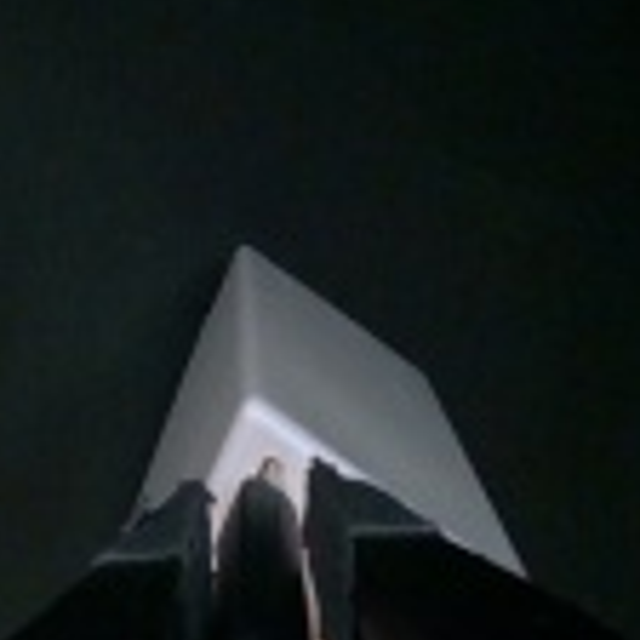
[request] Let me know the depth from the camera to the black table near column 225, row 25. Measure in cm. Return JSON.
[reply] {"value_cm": 33.8}
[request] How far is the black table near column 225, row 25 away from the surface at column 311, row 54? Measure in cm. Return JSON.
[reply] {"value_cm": 3.4}
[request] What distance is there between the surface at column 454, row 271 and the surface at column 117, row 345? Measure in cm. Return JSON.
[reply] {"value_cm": 13.0}
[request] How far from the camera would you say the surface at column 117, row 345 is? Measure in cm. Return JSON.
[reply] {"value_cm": 30.0}
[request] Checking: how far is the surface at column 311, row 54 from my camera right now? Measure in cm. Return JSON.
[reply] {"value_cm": 34.7}
